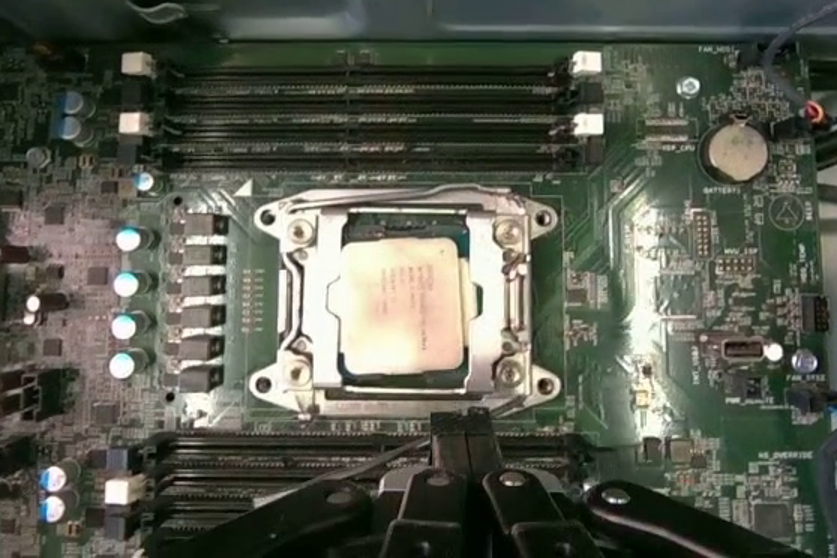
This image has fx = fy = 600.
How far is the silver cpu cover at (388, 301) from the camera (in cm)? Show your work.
True size ≈ 8.2 cm
Endpoints: (279, 304), (530, 299)
Size in pixels = √((530 - 279)² + (304 - 299)²) = 251 px
Depth = focal length · true size / size in pixels = 600 · 8.2 / 251 = 19.6 cm
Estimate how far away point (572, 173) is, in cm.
20.5
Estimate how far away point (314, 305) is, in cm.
19.4
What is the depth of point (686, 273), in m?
0.20
